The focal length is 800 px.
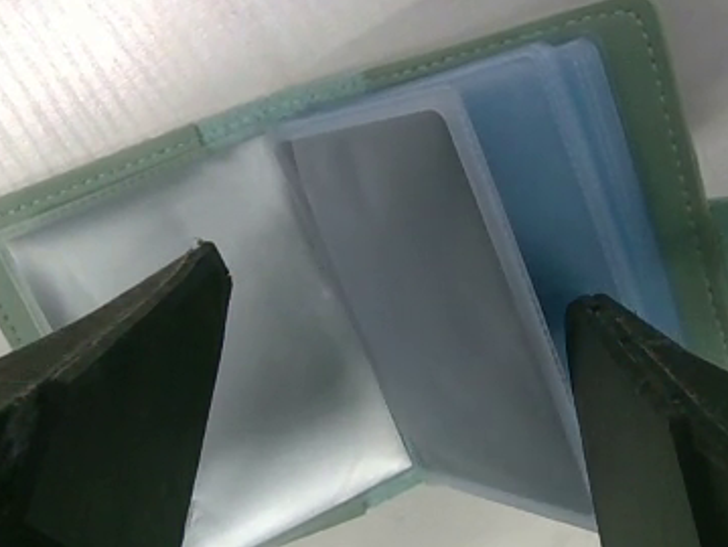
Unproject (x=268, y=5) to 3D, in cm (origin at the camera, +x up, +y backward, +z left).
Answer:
(5.7, -16.6, 2.0)

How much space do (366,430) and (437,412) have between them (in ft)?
0.08

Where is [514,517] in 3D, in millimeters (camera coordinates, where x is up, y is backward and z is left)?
(-65, -216, -41)

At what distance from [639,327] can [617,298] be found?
0.92 inches

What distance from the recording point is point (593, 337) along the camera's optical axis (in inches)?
5.06

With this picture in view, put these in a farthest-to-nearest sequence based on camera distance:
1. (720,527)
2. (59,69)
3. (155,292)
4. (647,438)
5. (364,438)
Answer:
(364,438) > (59,69) > (155,292) > (647,438) > (720,527)

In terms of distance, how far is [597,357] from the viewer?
12.7cm

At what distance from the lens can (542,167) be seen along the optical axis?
13.7cm

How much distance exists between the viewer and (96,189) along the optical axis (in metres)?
0.18

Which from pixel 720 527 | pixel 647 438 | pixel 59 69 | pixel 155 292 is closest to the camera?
pixel 720 527

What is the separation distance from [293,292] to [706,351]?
88 mm

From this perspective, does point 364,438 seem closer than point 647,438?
No

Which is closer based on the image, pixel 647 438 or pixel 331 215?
pixel 647 438

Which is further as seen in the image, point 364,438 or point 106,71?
point 364,438

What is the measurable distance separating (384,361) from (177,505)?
2.51 inches

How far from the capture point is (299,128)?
171 millimetres

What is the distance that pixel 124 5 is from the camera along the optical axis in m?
0.17

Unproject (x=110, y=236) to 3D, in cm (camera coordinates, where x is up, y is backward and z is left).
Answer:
(0.9, -18.1, 5.6)

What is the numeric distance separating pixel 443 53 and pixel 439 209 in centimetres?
4.2

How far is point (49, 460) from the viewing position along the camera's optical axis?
90 millimetres

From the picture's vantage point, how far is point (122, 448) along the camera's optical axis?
111 mm

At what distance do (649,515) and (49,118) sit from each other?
0.14 m

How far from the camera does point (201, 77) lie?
171 mm
